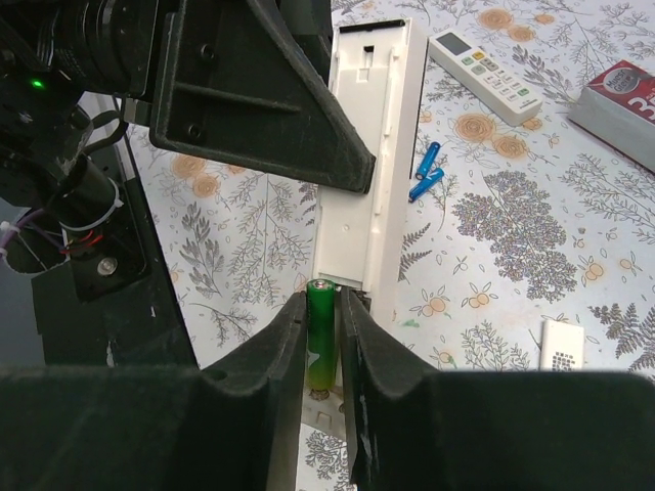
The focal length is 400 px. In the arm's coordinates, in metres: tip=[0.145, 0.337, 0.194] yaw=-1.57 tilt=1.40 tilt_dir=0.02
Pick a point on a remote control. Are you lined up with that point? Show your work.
Remote control: pixel (353, 230)
Spot straight below the gripper: (324, 301)
Error right in the picture ≈ 0.013 m
Error up in the picture ≈ 0.018 m
Picture right, in the arm's axes = (cos(yaw), sin(yaw)) = (cos(-1.57), sin(-1.57)) = (0.001, -1.000)
Picture up, in the arm's axes = (-sin(yaw), cos(yaw)) = (1.000, 0.001)
Move = error right · picture right + error up · picture up = 0.013 · (0.001, -1.000) + 0.018 · (1.000, 0.001) = (0.018, -0.013) m
Target = tip + move = (0.145, 0.337) + (0.018, -0.013) = (0.163, 0.324) m
Length of the move = √(0.018² + (-0.013)²) = 0.022 m
Lined up (within 0.02 m)? 0.022 ≥ 0.02, so no
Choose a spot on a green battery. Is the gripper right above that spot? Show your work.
Green battery: pixel (319, 343)
Spot straight below the gripper: (324, 301)
Error right in the picture ≈ -0.002 m
Error up in the picture ≈ -0.014 m
Picture right, in the arm's axes = (cos(yaw), sin(yaw)) = (cos(-1.57), sin(-1.57)) = (0.001, -1.000)
Picture up, in the arm's axes = (-sin(yaw), cos(yaw)) = (1.000, 0.001)
Move = error right · picture right + error up · picture up = -0.002 · (0.001, -1.000) + (-0.014) · (1.000, 0.001) = (-0.014, 0.002) m
Target = tip + move = (0.145, 0.337) + (-0.014, 0.002) = (0.131, 0.339) m
Length of the move = √((-0.014)² + 0.002²) = 0.014 m
Lined up (within 0.02 m)? 0.014 < 0.02, so yes
